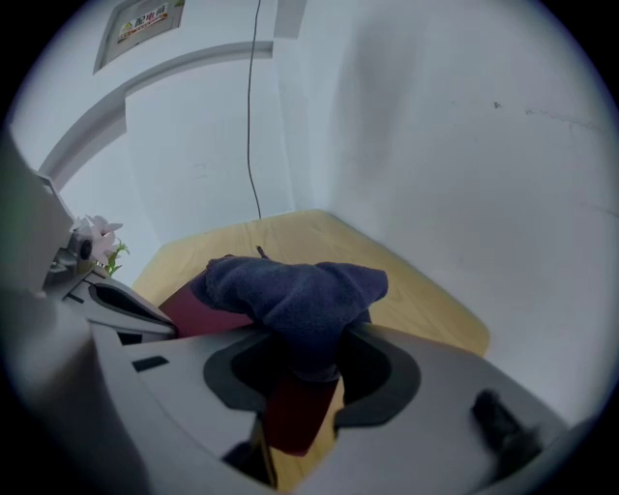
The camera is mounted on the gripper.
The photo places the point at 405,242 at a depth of 25.5 cm.
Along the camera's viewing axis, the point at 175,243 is 39.4 cm out.
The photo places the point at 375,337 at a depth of 6.7 cm.
